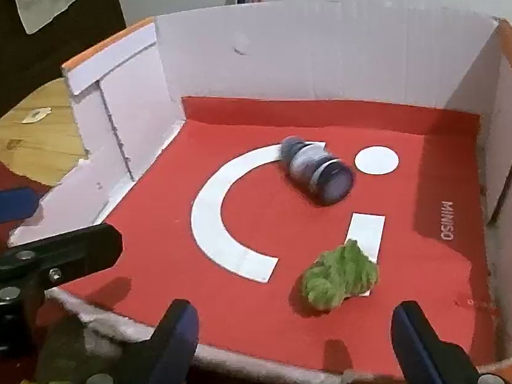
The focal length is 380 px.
To keep a napkin apart from the green plush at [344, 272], which side of the photo, right or left, should it be placed on?
left
Suppose a fan blew on the green plush from the side that faces away from the centre of the picture. Which way would it get pushed, left or right?
left
